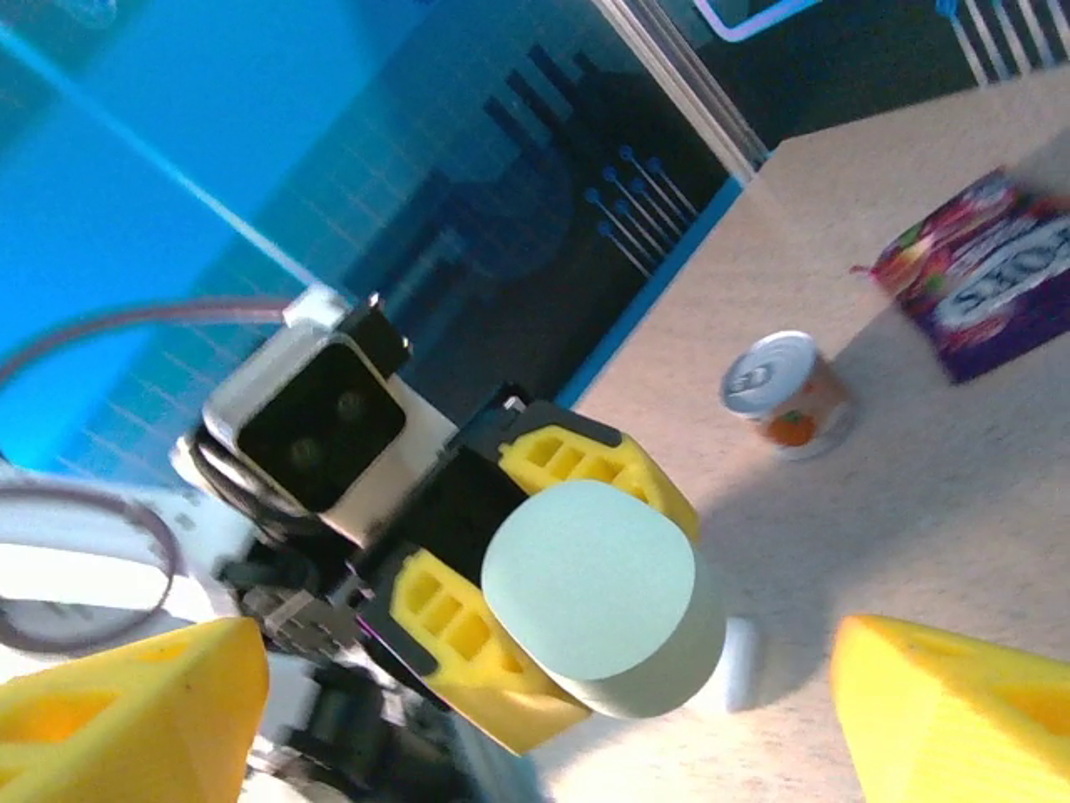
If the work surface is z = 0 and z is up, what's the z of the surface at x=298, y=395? 32.3 cm
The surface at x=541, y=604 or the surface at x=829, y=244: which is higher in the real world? the surface at x=541, y=604
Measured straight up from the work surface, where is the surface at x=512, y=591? 26.7 cm
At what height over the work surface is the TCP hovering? 28.7 cm
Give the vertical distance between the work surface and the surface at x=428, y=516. 26.7 cm
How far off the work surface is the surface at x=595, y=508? 26.3 cm
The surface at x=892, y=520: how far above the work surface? 0.0 cm
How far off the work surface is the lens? 34.5 cm
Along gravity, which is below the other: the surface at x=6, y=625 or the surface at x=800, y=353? the surface at x=800, y=353
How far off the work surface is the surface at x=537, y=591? 26.6 cm
